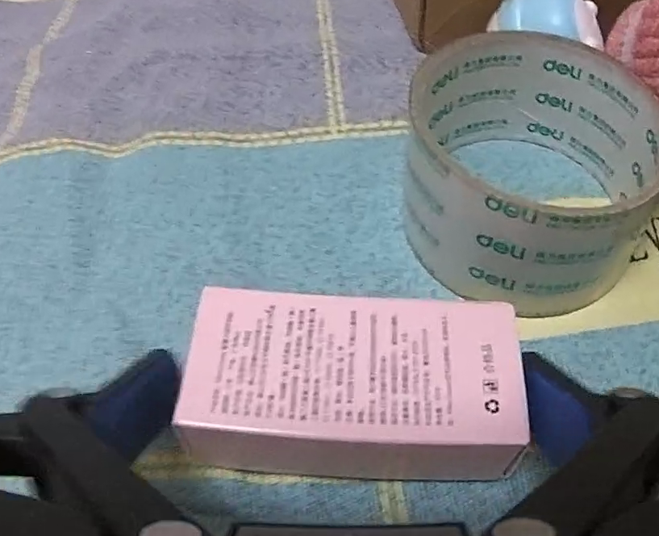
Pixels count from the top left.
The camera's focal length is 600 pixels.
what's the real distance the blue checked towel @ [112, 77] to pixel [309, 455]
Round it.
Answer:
0.19 meters
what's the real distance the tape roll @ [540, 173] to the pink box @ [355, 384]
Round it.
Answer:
0.12 meters
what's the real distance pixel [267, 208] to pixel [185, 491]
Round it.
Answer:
0.10 meters
